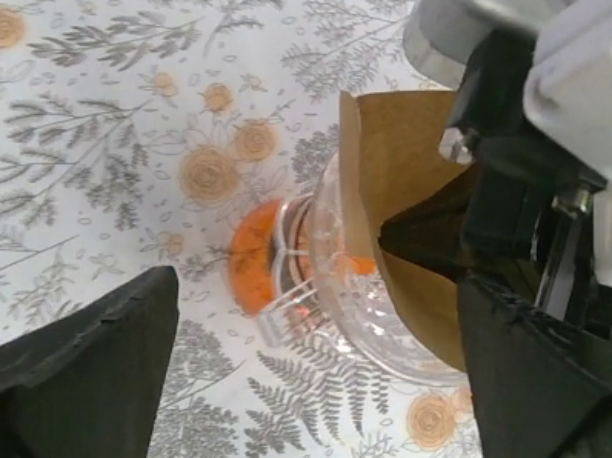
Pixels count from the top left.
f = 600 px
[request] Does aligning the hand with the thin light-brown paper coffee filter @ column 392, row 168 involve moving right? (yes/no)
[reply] Yes
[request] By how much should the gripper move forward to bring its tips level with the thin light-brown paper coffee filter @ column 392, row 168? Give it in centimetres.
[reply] Roughly 5.0 centimetres
